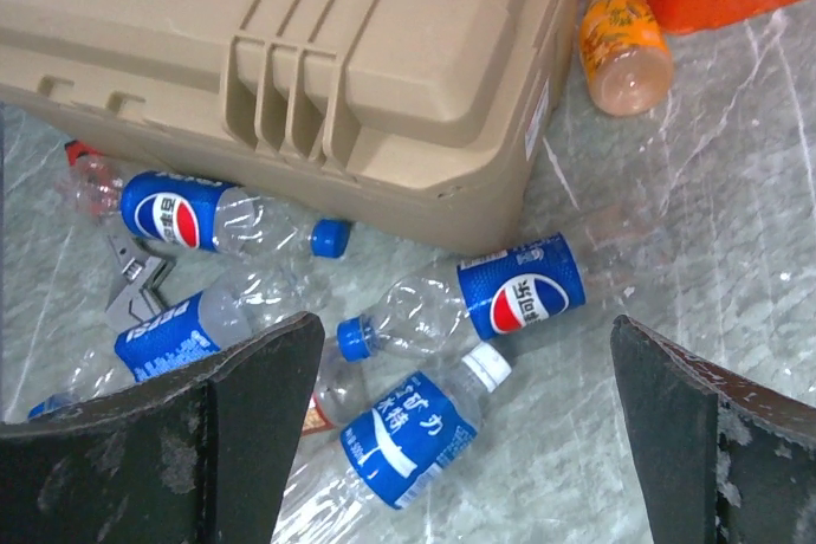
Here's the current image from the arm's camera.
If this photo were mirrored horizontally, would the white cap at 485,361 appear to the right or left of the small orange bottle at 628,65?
right
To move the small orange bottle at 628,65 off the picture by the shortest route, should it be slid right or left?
right
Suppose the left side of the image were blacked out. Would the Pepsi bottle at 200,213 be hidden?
yes
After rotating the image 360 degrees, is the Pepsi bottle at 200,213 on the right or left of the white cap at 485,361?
left
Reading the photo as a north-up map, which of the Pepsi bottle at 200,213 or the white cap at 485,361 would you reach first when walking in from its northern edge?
the Pepsi bottle
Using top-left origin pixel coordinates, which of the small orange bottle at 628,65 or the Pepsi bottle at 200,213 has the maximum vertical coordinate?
the Pepsi bottle
